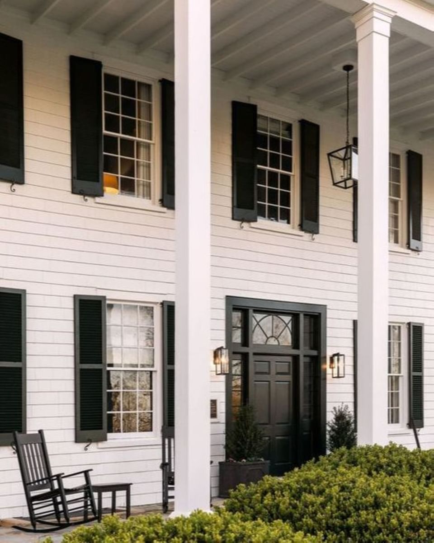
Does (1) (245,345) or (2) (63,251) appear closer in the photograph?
(2) (63,251)

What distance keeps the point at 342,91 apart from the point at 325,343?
11.5 feet

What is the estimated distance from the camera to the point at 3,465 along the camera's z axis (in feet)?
25.4

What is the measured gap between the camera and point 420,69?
9750mm

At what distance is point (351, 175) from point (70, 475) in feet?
15.5

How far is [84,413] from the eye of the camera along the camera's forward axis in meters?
8.34

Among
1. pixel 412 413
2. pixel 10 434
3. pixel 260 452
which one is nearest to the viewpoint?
pixel 10 434

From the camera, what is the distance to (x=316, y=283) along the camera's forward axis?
10.9 meters

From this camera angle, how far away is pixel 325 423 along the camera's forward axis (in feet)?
35.3

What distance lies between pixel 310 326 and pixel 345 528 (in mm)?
6930

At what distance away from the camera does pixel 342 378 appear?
11.0m

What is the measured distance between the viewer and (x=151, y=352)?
9.17m

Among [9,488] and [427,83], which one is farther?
[427,83]

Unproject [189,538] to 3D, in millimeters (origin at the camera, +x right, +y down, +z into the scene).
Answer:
(-115, 1127, 3277)

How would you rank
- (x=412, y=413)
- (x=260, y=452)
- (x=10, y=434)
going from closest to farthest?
(x=10, y=434), (x=260, y=452), (x=412, y=413)

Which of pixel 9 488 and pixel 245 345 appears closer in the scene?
pixel 9 488

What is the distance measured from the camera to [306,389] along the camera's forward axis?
10852 mm

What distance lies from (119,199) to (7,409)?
8.75ft

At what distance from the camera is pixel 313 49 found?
9.38m

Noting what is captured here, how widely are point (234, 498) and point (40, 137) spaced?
510 cm

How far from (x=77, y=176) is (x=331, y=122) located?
4405mm

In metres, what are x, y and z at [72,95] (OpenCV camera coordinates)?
(-1.58, -1.93, 8.51)

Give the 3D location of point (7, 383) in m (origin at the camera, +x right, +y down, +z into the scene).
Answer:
(-2.10, 1.12, 7.77)
